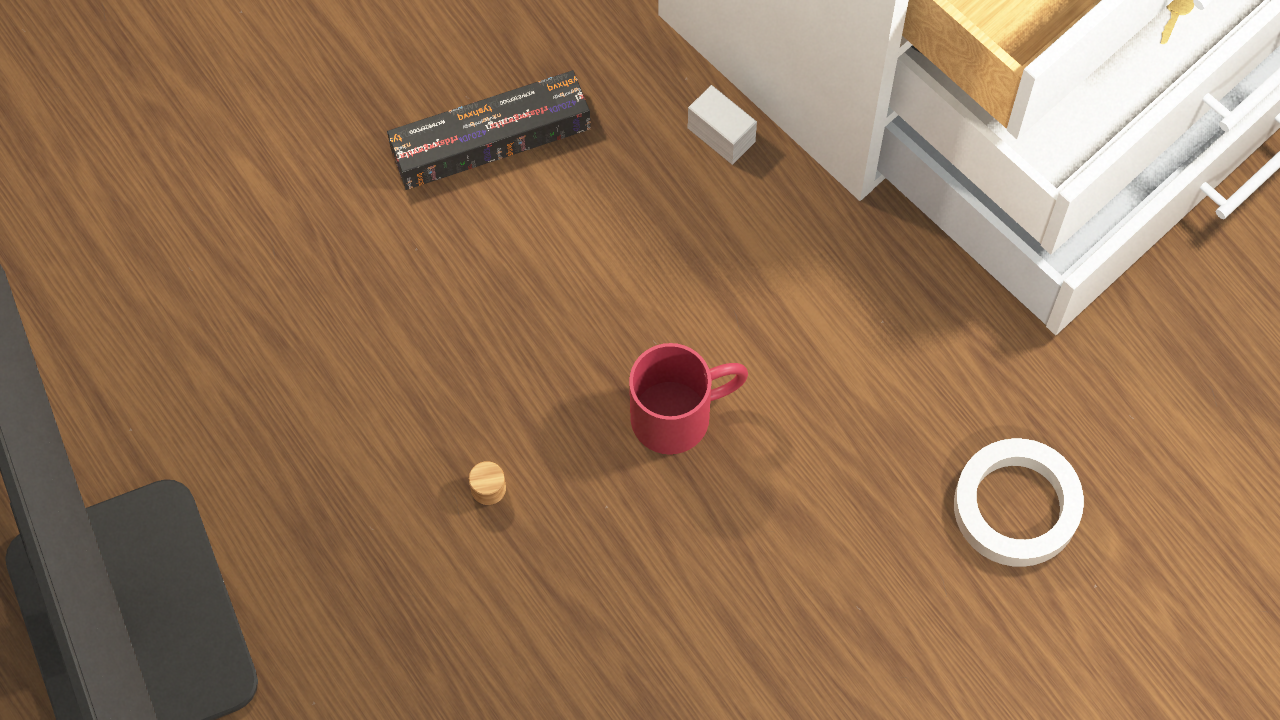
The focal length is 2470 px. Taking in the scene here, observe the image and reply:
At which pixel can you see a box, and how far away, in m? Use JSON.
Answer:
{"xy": [489, 129], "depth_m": 2.257}

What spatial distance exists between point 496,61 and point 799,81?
311 millimetres

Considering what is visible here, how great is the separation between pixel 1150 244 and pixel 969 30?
14.99 inches

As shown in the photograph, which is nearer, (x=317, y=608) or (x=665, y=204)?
(x=317, y=608)

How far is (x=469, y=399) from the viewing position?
86.65 inches

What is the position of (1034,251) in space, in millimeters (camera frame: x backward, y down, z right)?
(-2138, -94, 342)

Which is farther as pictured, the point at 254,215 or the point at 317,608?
the point at 254,215

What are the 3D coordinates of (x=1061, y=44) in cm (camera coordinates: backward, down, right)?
(-190.7, -24.4, 32.6)

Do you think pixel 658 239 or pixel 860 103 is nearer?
pixel 860 103

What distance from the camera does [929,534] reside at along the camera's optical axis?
2.15 metres

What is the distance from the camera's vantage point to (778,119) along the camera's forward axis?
7.509ft

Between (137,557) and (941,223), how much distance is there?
2.536 ft

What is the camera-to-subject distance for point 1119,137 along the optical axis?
2.04m

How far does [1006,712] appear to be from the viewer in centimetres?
209.3

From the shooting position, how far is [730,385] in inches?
85.44

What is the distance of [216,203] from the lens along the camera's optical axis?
2.27m

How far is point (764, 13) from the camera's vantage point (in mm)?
2147

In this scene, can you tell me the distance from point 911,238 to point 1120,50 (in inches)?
9.98
